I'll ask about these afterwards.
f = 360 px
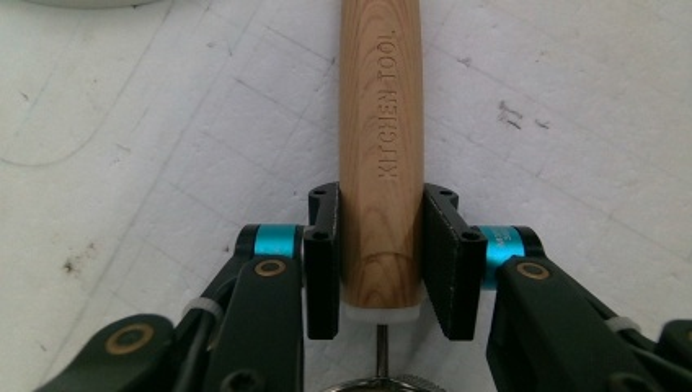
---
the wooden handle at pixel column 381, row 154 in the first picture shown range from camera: 8.1 centimetres
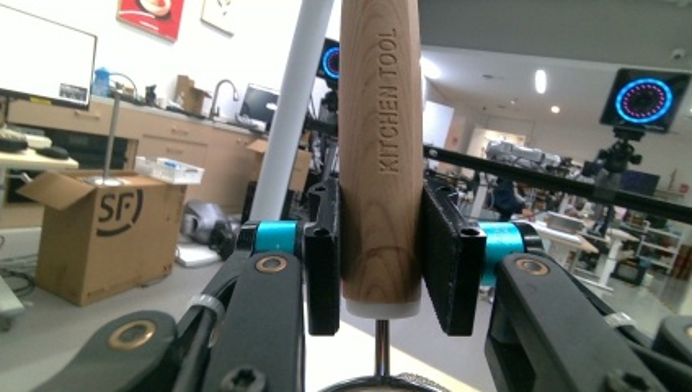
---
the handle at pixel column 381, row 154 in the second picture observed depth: 8.3 centimetres
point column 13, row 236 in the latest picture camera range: 193.0 centimetres
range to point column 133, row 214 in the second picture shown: 159.6 centimetres
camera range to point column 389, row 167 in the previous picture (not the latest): 8.1 centimetres
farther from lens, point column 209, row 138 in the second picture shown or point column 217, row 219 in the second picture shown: point column 209, row 138 in the second picture shown
